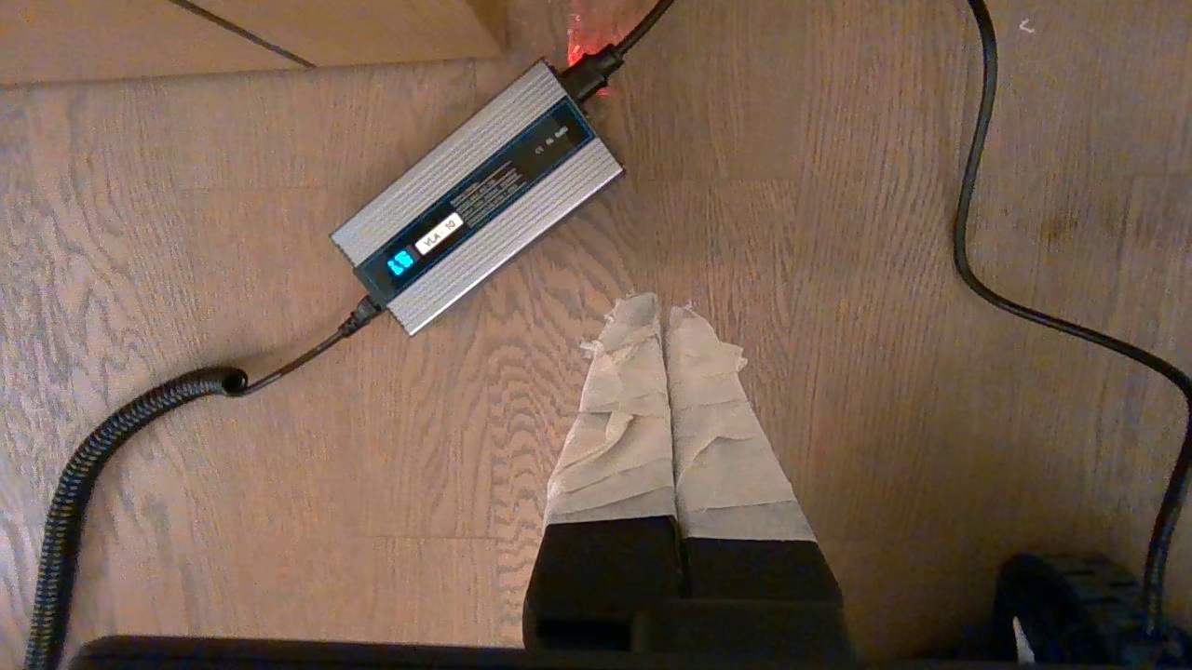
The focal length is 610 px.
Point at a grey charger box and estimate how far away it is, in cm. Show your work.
Location: (523, 161)
Endpoints: (365, 284), (583, 114)
Apparent size = √((583 − 365)² + (284 − 114)²) = 276 px
Real size ≈ 20.9 cm
Distance from the camera = focal length × real size / apparent size = 610 × 20.9 / 276 = 46.2 cm
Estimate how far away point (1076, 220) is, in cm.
49.3
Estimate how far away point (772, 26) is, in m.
0.47
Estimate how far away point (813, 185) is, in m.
0.49
